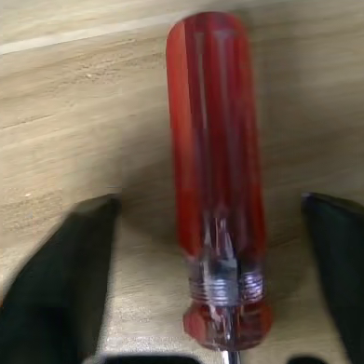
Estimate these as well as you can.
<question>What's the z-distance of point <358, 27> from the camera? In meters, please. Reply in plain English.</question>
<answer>The distance from the camera to point <358, 27> is 0.108 m.</answer>
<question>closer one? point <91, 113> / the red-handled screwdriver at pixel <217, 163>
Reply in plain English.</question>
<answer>Of point <91, 113> and the red-handled screwdriver at pixel <217, 163>, the camera is closer to the red-handled screwdriver at pixel <217, 163>.</answer>
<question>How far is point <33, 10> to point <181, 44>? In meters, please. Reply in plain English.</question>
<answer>The direct distance between point <33, 10> and point <181, 44> works out to 0.057 m.</answer>
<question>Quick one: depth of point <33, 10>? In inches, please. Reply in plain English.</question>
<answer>In camera coordinates, point <33, 10> has a depth of 4.6 in.</answer>
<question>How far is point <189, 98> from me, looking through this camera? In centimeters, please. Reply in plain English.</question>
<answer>Point <189, 98> has a depth from the camera of 9.4 cm.</answer>
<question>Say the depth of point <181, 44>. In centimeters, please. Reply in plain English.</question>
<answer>Point <181, 44> has a depth from the camera of 9.5 cm.</answer>
